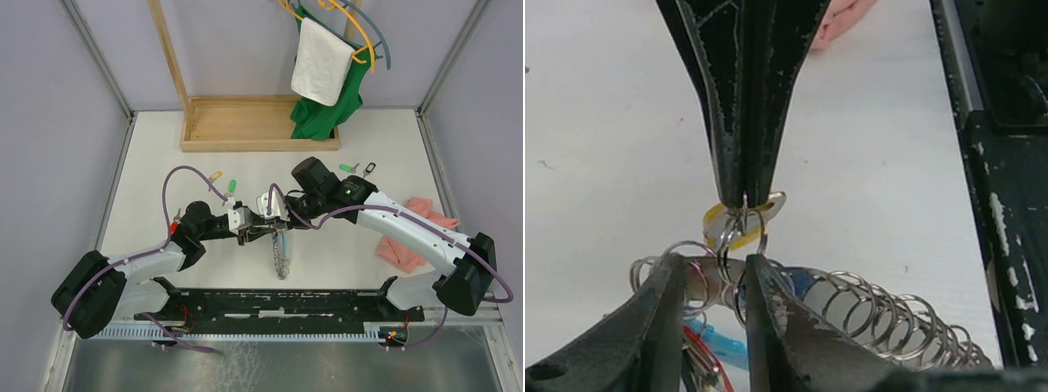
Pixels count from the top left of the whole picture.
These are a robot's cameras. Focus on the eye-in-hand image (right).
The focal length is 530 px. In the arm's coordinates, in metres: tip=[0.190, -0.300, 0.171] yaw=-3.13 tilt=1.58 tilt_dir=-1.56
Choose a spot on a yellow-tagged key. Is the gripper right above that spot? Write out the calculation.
Yellow-tagged key: at (739, 226)
Going straight down, the gripper lands at: (712, 264)
Offset right in the picture: about 0.010 m
Offset up in the picture: about 0.001 m
Picture right, in the arm's axes = (cos(yaw), sin(yaw)) = (cos(-3.13), sin(-3.13)) = (-1.000, -0.012)
Picture up, in the arm's axes = (-sin(yaw), cos(yaw)) = (0.012, -1.000)
Move = offset right * picture right + offset up * picture up = 0.010 * (-1.000, -0.012) + 0.001 * (0.012, -1.000) = (-0.010, -0.001) m
Goal = tip + move = (0.190, -0.300) + (-0.010, -0.001) = (0.180, -0.301) m
Length of the move = sqrt((-0.010)^2 + (-0.001)^2) = 0.010 m
Lined up (within 0.02 m)? 0.010 < 0.02, so yes
